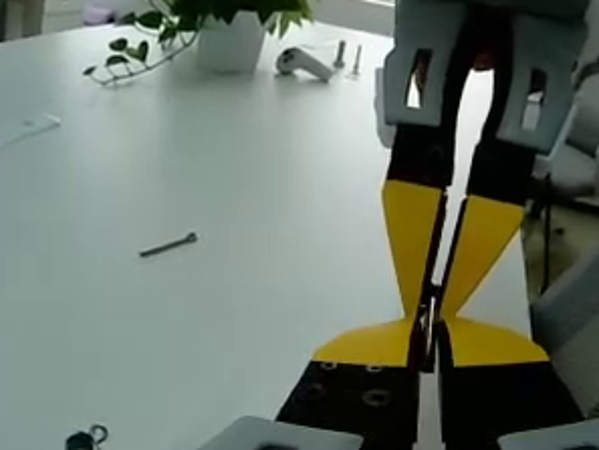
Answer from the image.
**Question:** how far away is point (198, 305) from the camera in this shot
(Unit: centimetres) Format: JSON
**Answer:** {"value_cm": 28.4}

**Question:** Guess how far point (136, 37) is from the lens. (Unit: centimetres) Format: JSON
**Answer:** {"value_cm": 98.5}

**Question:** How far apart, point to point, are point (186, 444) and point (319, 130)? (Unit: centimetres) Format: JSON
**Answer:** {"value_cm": 48.3}

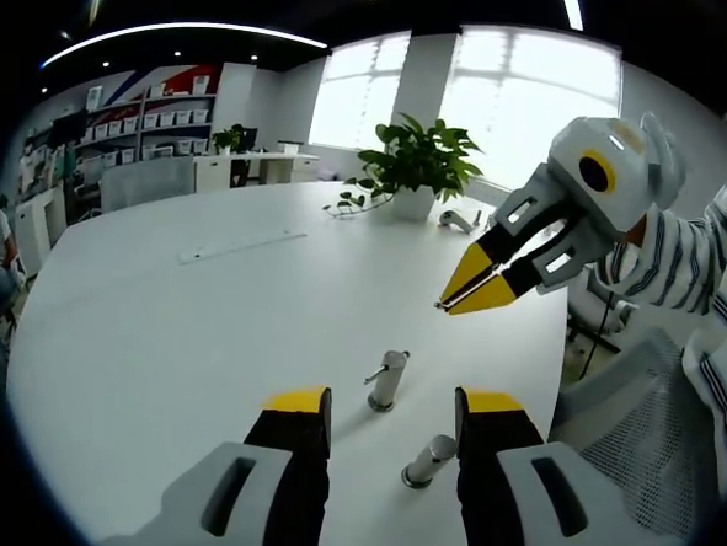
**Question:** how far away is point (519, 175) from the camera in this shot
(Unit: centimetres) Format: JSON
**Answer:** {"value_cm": 188.8}

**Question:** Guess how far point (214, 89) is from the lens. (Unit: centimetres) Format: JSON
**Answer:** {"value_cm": 329.8}

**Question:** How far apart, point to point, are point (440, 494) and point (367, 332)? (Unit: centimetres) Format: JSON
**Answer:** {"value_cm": 21.2}

